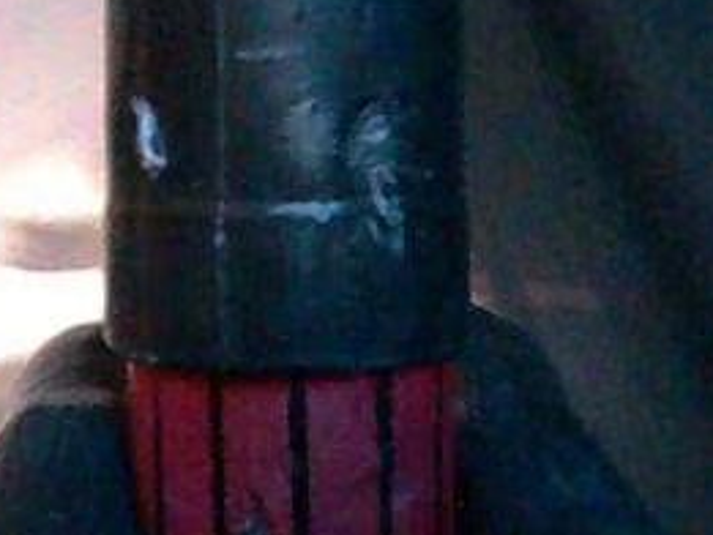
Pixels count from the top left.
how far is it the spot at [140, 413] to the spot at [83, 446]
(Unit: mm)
4mm
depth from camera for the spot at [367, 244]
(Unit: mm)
62mm
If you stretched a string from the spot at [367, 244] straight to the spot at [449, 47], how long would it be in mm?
14mm
